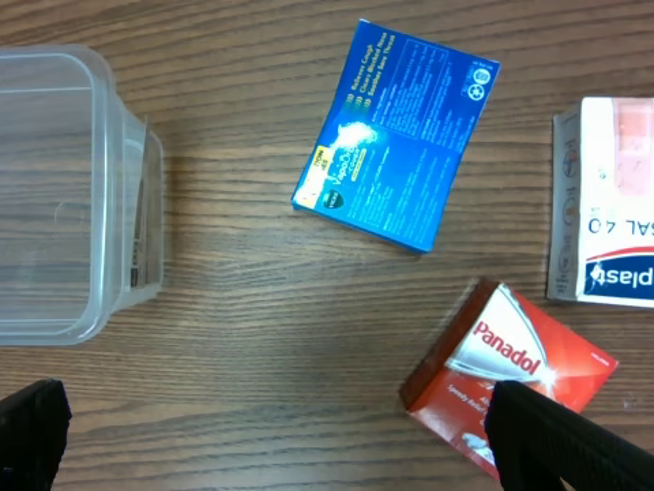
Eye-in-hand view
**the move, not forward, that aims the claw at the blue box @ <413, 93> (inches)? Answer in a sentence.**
Relative to where the gripper currently aims, the blue box @ <413, 93> lies 3.1 inches right and 1.8 inches up.

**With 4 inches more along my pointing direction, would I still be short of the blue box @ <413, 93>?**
Yes.

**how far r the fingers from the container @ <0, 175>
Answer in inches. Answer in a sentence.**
The distance separating the container @ <0, 175> from the fingertips is 11.6 inches.

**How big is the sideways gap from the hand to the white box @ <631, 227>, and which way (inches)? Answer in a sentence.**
Compared with the fingertips, the white box @ <631, 227> sits off to the side by 7.1 inches right.

